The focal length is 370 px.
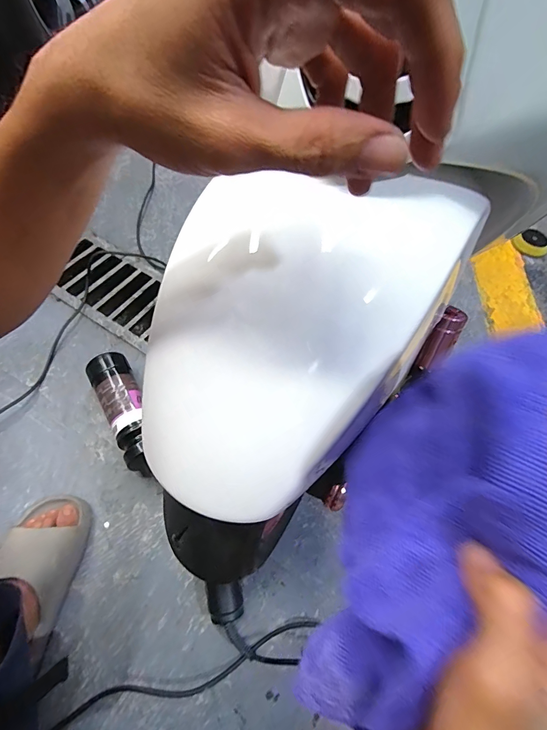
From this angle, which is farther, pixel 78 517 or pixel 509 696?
pixel 78 517

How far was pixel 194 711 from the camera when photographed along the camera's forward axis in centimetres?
53.4

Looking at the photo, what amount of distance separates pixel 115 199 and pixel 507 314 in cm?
115.0

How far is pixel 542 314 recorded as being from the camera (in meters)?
0.978

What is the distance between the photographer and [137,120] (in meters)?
0.132

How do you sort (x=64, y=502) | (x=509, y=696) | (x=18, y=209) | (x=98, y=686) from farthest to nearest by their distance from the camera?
1. (x=64, y=502)
2. (x=98, y=686)
3. (x=18, y=209)
4. (x=509, y=696)

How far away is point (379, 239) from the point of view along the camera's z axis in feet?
0.805

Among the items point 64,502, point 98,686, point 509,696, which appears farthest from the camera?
point 64,502

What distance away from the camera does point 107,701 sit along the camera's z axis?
53.2 centimetres

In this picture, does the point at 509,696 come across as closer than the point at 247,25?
No

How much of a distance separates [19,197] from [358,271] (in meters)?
0.193

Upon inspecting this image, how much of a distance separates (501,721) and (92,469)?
2.310 ft

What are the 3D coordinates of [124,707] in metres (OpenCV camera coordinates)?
(-0.216, 0.497, 0.531)

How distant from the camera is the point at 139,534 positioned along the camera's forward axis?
0.643m

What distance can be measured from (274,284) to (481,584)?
0.636ft

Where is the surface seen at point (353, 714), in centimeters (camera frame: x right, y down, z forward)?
(4.4, 19.3, 20.2)

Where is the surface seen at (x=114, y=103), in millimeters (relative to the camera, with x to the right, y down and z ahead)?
(-57, -93, 131)

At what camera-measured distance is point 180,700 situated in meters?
0.540

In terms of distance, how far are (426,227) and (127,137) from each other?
7.78 inches

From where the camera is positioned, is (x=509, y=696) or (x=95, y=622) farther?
(x=95, y=622)

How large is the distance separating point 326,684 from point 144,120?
294 millimetres

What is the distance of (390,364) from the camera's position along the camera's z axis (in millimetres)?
247

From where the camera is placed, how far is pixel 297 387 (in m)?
0.247
